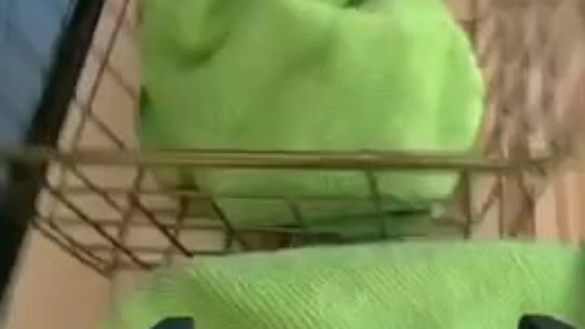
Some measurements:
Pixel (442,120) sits 297 mm from the camera.
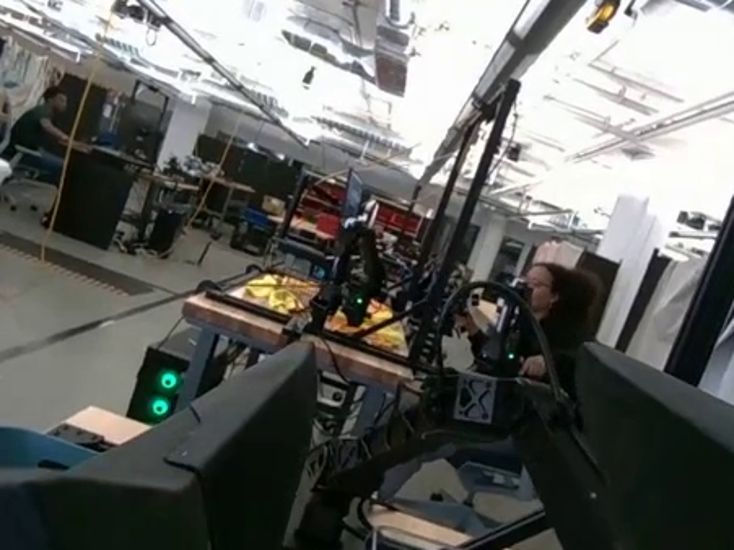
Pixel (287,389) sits 86 mm from the camera.
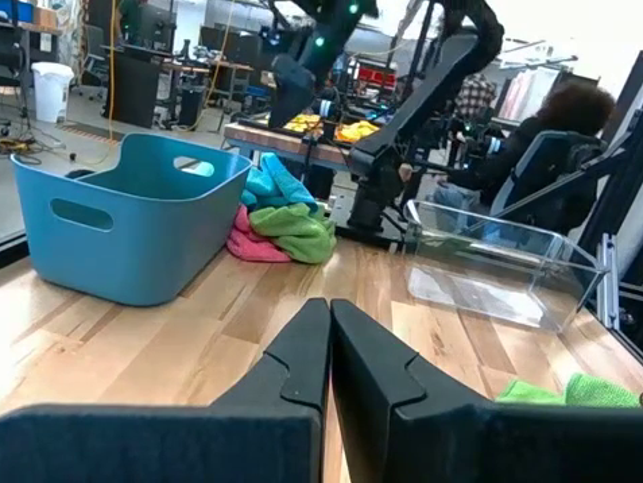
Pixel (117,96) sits 5042 mm from the camera.
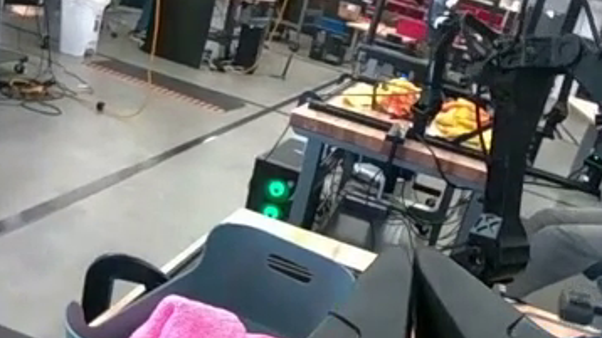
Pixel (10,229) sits 2466 mm from the camera.
